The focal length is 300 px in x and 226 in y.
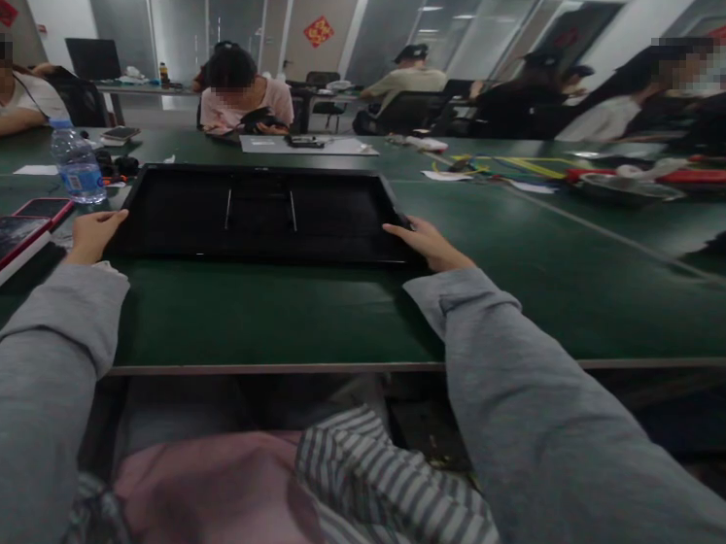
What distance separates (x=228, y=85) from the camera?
2.918ft

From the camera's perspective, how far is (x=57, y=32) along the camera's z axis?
105.95 inches

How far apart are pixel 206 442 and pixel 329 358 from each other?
8.98 inches

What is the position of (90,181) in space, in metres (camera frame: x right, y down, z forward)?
(-0.493, -0.223, 0.411)

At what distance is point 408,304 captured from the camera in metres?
0.446

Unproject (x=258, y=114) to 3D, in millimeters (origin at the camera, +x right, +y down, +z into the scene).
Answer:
(-402, -888, 1148)

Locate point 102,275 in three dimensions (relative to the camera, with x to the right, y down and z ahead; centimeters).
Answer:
(-28.6, 1.3, 27.0)

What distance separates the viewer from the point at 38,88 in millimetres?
718

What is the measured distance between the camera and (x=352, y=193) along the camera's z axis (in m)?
0.598

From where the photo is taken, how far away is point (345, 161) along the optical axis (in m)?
1.027

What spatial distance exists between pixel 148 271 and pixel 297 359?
24.3cm

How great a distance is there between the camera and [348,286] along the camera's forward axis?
1.456 feet

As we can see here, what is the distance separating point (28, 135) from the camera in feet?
2.207

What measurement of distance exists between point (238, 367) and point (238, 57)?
4.159 feet

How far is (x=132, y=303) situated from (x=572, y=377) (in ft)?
1.359

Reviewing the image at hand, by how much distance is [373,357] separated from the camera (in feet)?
1.190
